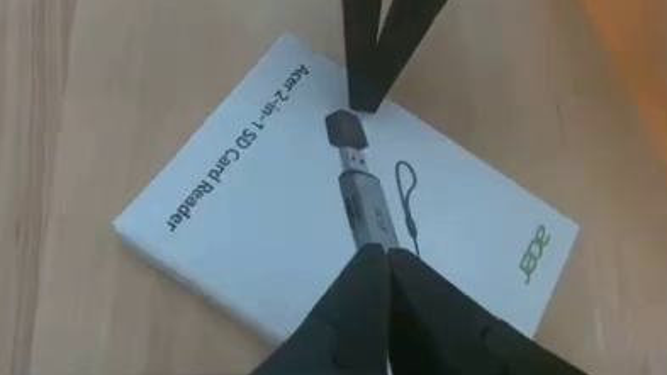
**Point 501,119 or point 353,347, farther from camera?**
point 501,119

**If I'm looking through this camera, how far away is point 100,75 (mm)? Just the number.**
188

**Judging from the image, how far is point 599,233 from point 353,347 (mm)? Just the number.**
165

**What's the distance to point 599,233 from the camera position (mm)? Just the number.**
202

